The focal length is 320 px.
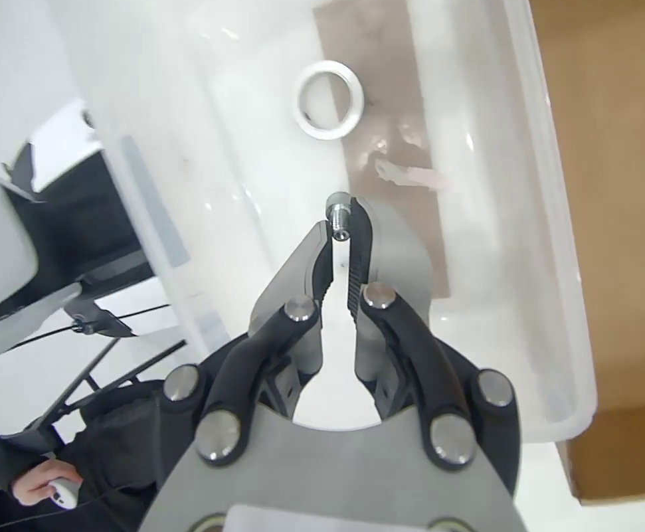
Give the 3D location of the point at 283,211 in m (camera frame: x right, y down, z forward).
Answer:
(-0.028, -0.044, 0.250)

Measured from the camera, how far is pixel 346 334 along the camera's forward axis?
11.02 inches

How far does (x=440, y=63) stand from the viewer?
18.2cm

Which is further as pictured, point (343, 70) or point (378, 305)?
point (343, 70)

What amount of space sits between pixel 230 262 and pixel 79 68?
17.4 centimetres

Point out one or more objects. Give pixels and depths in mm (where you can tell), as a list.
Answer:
- small silver socket-head bolt (341,214)
- clear plastic bin (533,149)
- open brown cardboard box (628,149): 169 mm
- brown cardboard strip (388,50): 185 mm
- flat silver metal ring (329,99)

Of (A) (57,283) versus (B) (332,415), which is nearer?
(B) (332,415)

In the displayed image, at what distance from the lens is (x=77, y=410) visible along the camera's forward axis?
3.201 ft

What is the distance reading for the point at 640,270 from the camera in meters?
0.196

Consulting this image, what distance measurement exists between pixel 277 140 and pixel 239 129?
32 millimetres

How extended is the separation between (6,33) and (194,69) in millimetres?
1474

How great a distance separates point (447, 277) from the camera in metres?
0.237

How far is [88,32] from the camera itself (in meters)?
0.144

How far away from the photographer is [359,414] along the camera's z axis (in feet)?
1.017

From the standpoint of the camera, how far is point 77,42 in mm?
138

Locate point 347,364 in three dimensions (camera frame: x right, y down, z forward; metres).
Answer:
(0.024, 0.085, 0.292)

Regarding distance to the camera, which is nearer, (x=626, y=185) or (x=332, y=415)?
(x=626, y=185)

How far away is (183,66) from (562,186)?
0.250m
